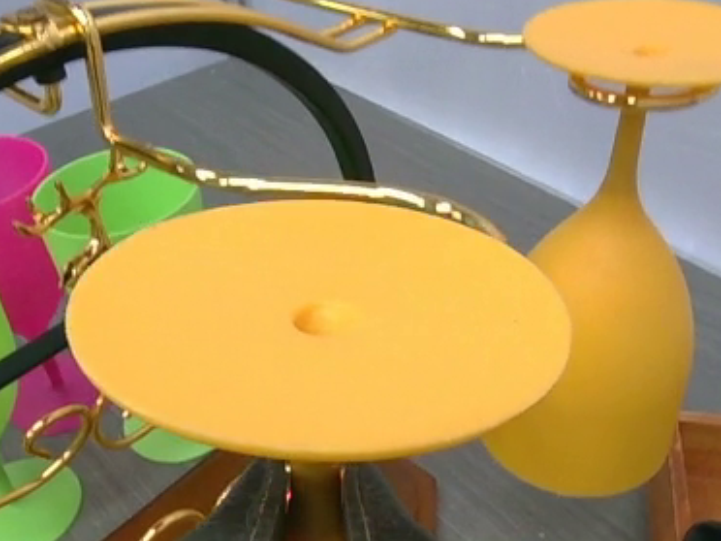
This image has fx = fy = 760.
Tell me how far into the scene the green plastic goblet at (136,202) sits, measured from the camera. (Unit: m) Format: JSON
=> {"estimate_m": 0.403}
